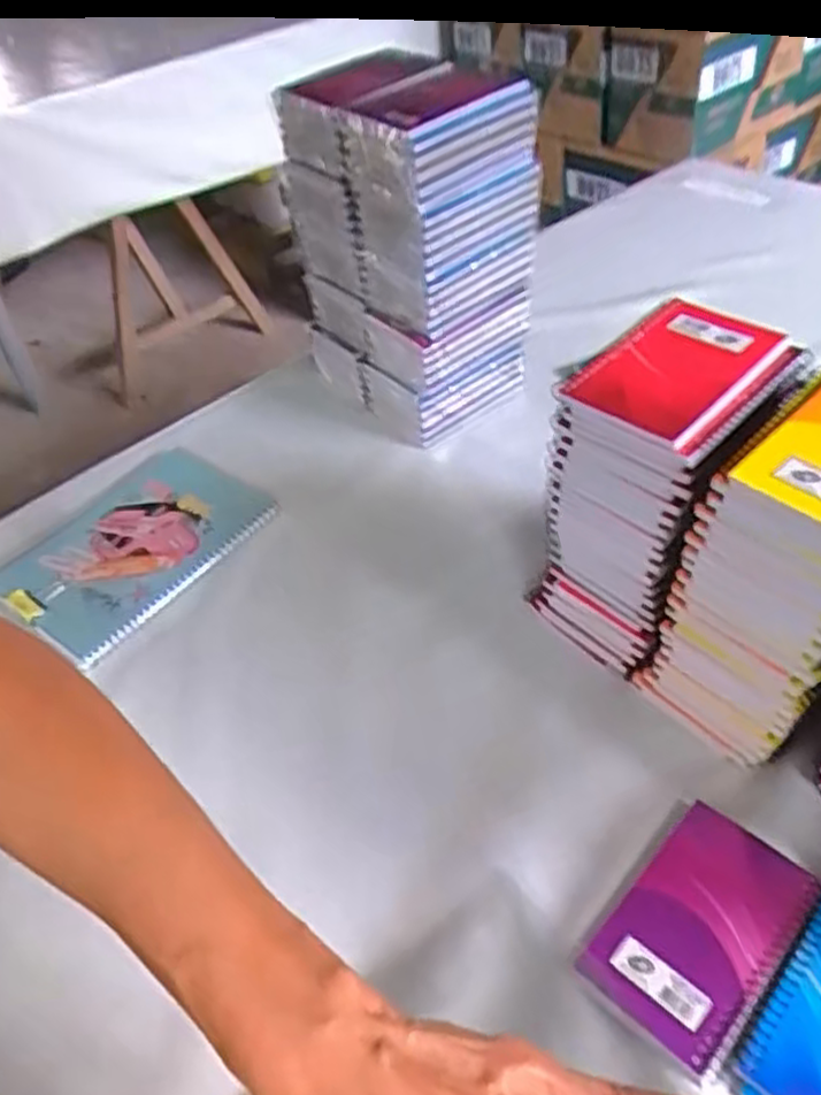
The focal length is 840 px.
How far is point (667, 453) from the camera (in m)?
0.52
